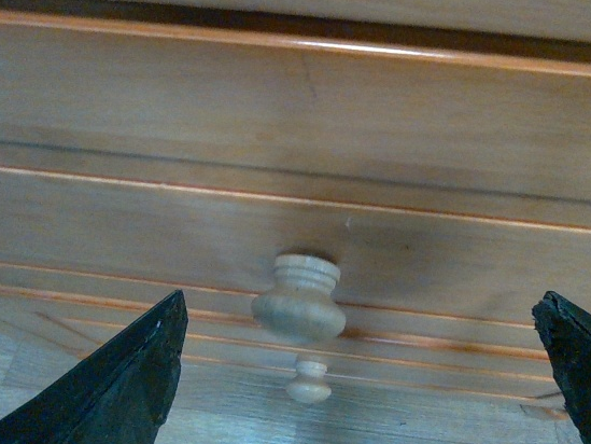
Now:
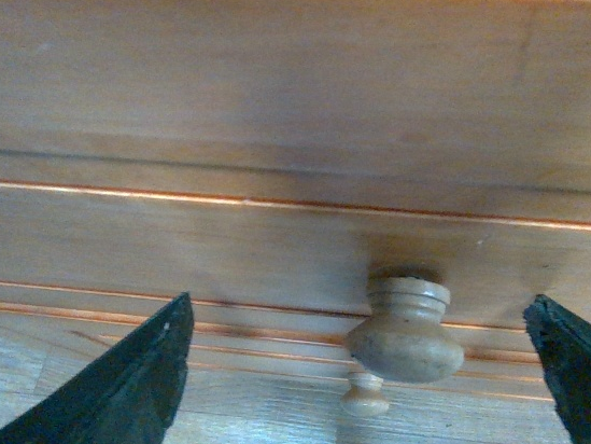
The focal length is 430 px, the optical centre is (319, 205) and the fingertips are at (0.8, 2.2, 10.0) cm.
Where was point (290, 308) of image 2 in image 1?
[219, 288]
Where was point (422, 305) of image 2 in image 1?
[312, 278]
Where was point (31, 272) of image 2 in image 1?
out of view
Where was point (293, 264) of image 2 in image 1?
[212, 243]
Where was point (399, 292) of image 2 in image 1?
[294, 266]
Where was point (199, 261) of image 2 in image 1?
[134, 239]
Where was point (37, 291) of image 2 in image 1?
[3, 269]
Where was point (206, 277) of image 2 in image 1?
[142, 255]
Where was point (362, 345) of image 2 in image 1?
[260, 307]
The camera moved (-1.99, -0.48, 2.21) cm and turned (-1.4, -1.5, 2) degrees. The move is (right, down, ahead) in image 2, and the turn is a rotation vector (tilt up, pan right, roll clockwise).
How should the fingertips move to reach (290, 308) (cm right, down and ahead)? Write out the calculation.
In image 1: (219, 288)
Lens distortion: small
Without the rotation = (219, 288) rotated by (1.4, 1.5, -2) degrees = (234, 280)
Disparity in x = 234 − 290 = -56 px
Pixels from centre = 234 − 319 = -85 px
Depth = (focal length × move right − pixels from centre × move ahead) ÷ disparity = (430 × (-1.99) − (-85) × 2.21) ÷ (-56) = (-855.7 − (-187.85)) ÷ (-56) = -667.85 ÷ (-56) = 11.9 cm
Right of the camera = (x − centre x) × depth ÷ focal length = (290 − 319) × 11.9 ÷ 430 = -0.8 cm
Down from the camera = (y − centre y) × depth ÷ focal length = (308 − 205) × 11.9 ÷ 430 = 2.9 cm
Offset = (right, down, depth) − fingertips = (-0.8, 2.9, 11.9) − (0.8, 2.2, 10.0) = (-1.6, 0.7, 1.9) cm
Would the fingertips close on that exact spot? maybe
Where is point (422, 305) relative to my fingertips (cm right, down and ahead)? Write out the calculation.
In image 1: (312, 278)
Lens distortion: small
Without the rotation = (312, 278) rotated by (1.4, 1.5, -2) degrees = (326, 267)
Disparity in x = 326 − 422 = -96 px
Pixels from centre = 326 − 319 = 7 px
Depth = (focal length × move right − pixels from centre × move ahead) ÷ disparity = (430 × (-1.99) − 7 × 2.21) ÷ (-96) = (-855.7 − 15.47) ÷ (-96) = -871.17 ÷ (-96) = 9.1 cm
Right of the camera = (x − centre x) × depth ÷ focal length = (422 − 319) × 9.1 ÷ 430 = 2.2 cm
Down from the camera = (y − centre y) × depth ÷ focal length = (305 − 205) × 9.1 ÷ 430 = 2.1 cm
Offset = (right, down, depth) − fingertips = (2.2, 2.1, 9.1) − (0.8, 2.2, 10.0) = (1.4, -0.1, -0.9) cm
Would the fingertips close on that exact spot? yes
